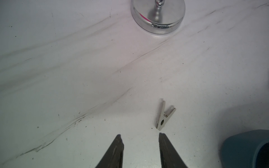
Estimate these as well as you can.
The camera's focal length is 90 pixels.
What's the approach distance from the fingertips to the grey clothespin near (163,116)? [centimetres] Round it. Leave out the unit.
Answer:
8
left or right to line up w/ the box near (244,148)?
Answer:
right
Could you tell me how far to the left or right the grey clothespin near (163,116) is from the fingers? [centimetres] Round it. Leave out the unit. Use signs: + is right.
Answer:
5
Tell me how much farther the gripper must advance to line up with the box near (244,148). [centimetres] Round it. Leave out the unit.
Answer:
3
